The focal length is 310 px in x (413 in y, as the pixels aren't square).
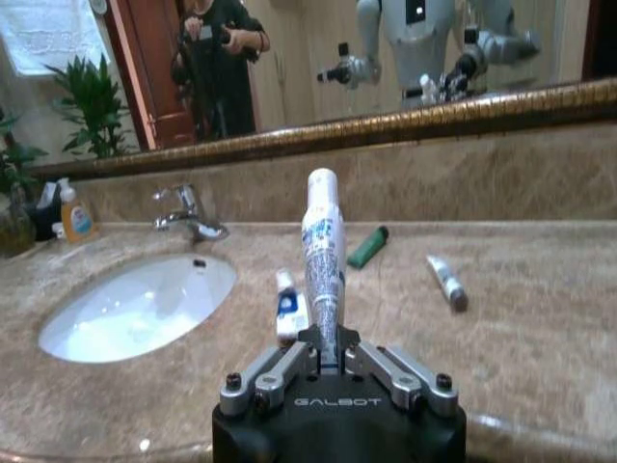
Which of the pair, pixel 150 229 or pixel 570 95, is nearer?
pixel 570 95

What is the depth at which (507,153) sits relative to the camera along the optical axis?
0.556 metres

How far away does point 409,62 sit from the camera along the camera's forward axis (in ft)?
4.159

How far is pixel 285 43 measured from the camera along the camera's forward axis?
2681mm

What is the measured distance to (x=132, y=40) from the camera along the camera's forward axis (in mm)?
2467

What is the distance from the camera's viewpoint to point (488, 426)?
0.307 m

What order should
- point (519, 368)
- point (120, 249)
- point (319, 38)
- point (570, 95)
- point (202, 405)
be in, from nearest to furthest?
point (519, 368)
point (202, 405)
point (570, 95)
point (120, 249)
point (319, 38)

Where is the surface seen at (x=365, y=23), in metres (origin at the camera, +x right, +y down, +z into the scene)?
(0.244, -0.713, 1.389)

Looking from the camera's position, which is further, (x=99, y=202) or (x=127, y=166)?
(x=99, y=202)

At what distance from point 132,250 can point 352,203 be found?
65.4 centimetres

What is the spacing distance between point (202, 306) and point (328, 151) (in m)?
0.363

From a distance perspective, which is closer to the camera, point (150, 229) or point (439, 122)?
point (439, 122)

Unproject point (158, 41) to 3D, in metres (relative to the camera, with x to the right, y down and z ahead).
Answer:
(-1.173, -1.127, 2.399)

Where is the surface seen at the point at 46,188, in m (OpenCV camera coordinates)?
(-0.948, -0.131, 1.117)

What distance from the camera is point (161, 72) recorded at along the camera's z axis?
8.083 feet

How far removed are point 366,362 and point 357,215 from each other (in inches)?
22.41

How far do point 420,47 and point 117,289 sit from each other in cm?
122.7

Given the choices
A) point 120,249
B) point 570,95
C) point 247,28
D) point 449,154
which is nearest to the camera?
point 570,95

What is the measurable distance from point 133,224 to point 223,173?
1.581ft

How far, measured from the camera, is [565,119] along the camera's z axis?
1.657ft

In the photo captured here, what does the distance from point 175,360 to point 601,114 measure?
0.716 meters

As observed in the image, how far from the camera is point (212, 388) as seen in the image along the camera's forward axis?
415 mm

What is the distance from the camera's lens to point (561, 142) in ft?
1.699
